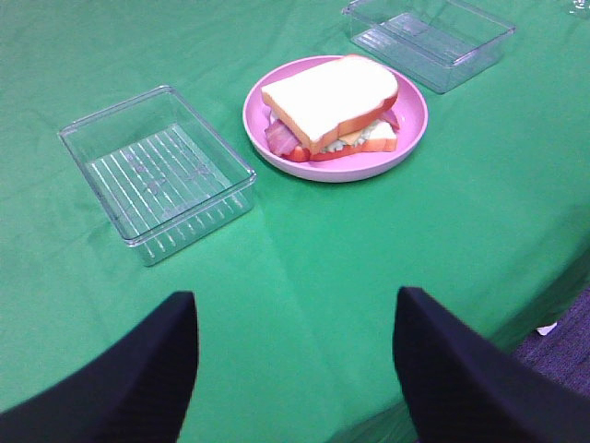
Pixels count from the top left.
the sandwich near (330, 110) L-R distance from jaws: Right 1.8in.
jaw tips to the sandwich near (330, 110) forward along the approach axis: 15.1in.
